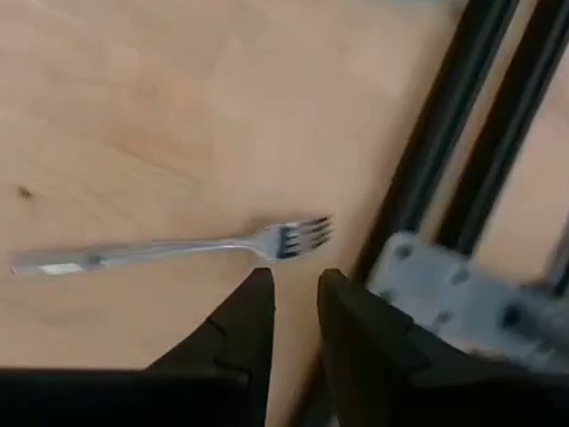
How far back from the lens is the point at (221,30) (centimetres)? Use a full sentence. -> Along the camera's viewing axis, the point at (221,30) is 20.9 centimetres out.
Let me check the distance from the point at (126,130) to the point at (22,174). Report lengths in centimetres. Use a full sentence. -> As the crow flies, the point at (126,130) to the point at (22,174) is 5.1 centimetres.
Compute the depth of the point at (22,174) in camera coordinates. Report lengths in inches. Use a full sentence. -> The depth of the point at (22,174) is 7.2 inches.
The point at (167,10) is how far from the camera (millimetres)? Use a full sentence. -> The range from the camera to the point at (167,10) is 196 millimetres.
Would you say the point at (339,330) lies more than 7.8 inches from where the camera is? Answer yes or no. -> no
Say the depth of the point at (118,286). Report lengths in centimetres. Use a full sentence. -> From the lens, the point at (118,286) is about 21.1 centimetres away.
